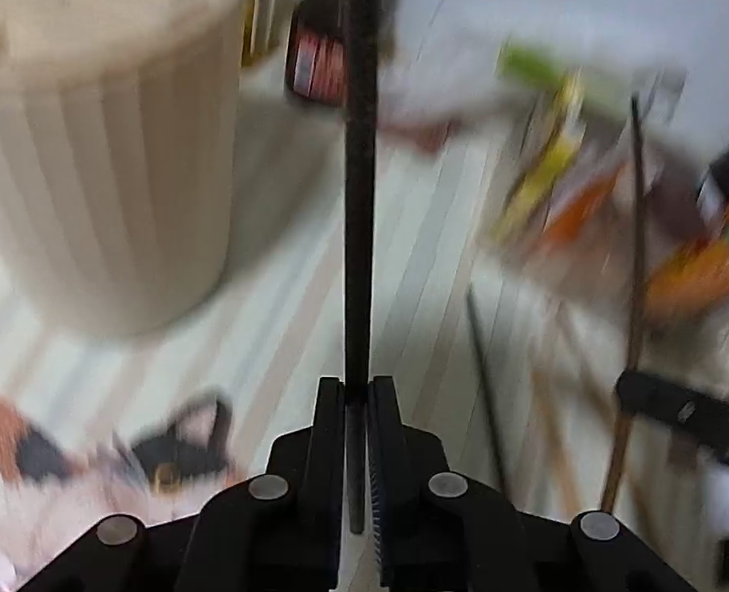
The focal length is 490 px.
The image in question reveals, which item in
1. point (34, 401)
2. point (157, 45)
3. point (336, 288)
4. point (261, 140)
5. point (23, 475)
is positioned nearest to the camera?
point (157, 45)

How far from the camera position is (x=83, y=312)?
238 mm

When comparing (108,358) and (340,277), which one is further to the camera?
(340,277)

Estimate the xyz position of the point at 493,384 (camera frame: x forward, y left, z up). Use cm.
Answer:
(34.0, -9.2, -6.4)

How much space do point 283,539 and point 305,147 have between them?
0.36 meters

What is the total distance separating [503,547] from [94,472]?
259 mm

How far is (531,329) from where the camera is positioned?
0.37 metres

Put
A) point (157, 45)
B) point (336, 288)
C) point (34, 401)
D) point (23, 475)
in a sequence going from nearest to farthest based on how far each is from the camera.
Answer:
1. point (157, 45)
2. point (23, 475)
3. point (34, 401)
4. point (336, 288)

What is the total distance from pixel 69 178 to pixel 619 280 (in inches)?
14.75

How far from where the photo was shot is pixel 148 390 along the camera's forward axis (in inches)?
10.76

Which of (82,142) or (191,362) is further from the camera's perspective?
(191,362)

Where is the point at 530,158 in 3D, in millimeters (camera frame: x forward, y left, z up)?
(319, -117, 95)

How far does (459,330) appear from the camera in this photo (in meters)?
0.35

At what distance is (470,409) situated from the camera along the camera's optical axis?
0.33 meters

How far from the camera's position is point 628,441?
0.35 m

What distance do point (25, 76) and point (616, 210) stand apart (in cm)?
38.2

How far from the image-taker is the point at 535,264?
0.37 metres

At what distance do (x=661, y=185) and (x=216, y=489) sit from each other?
367 millimetres

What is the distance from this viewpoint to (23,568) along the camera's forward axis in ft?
0.66

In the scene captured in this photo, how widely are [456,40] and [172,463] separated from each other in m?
0.39

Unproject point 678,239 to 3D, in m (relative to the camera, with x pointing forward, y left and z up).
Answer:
(0.314, -0.238, 0.039)

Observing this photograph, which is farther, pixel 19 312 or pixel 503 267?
pixel 503 267

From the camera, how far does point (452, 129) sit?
1.471 ft
